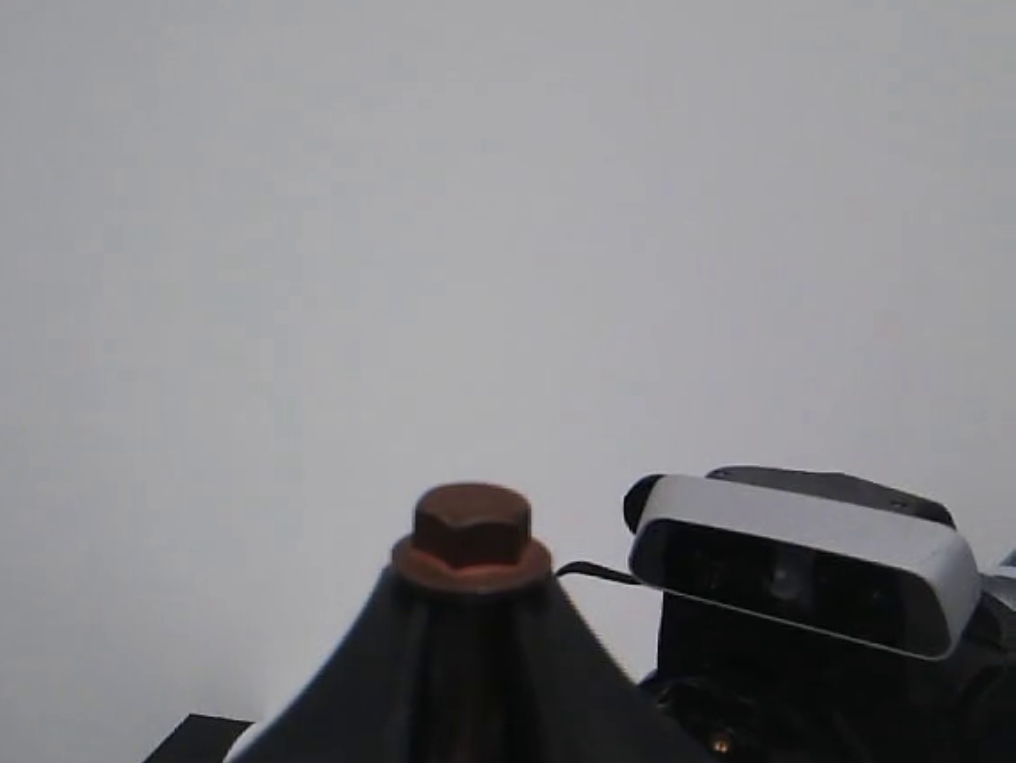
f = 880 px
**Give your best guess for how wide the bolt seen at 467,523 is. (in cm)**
1.4 centimeters

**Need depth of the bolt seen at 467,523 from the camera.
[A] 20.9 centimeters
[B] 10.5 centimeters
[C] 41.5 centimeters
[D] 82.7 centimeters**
B

